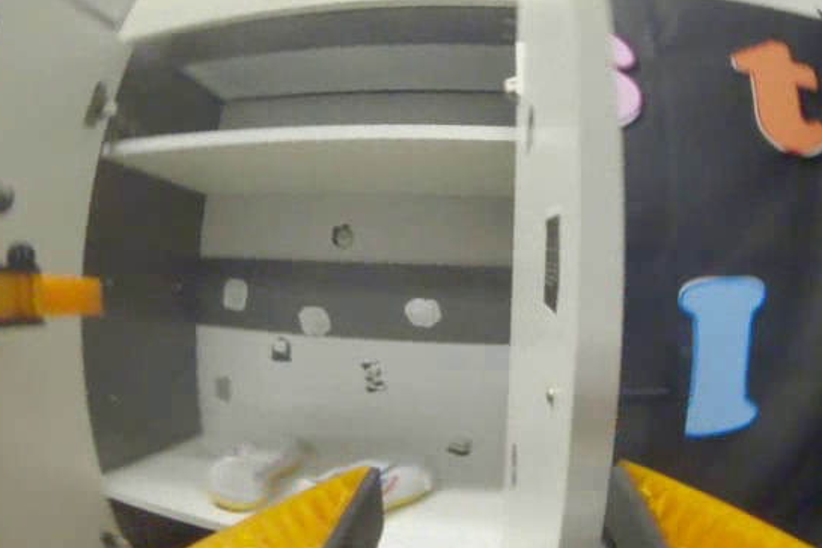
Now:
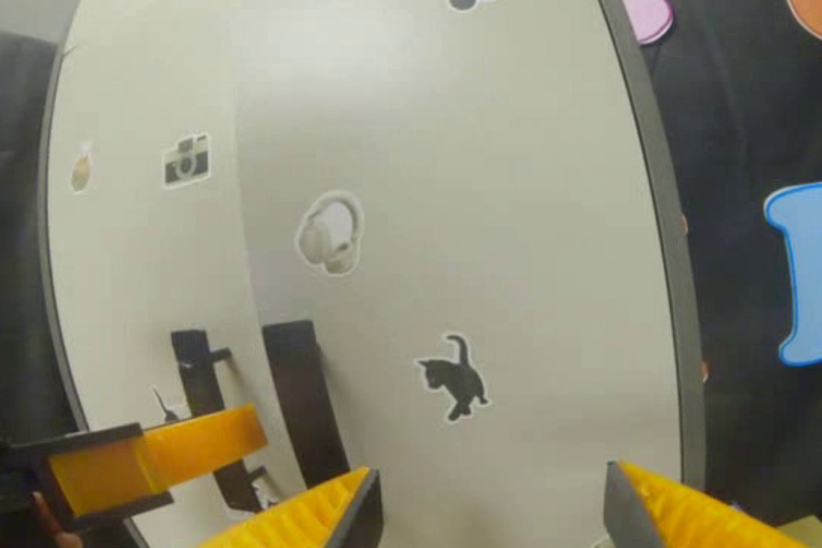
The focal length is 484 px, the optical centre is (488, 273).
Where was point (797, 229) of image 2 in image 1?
[706, 317]
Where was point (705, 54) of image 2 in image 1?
[661, 145]
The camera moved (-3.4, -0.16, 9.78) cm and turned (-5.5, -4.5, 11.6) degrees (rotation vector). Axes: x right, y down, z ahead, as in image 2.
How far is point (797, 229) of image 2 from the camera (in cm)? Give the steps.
Same point in image 1: (706, 317)
Lens distortion: too large to triangulate
Estimated depth ≈ 54.5 cm
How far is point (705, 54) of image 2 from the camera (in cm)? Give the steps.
Same point in image 1: (661, 145)
Lens distortion: too large to triangulate
Estimated depth ≈ 58.4 cm
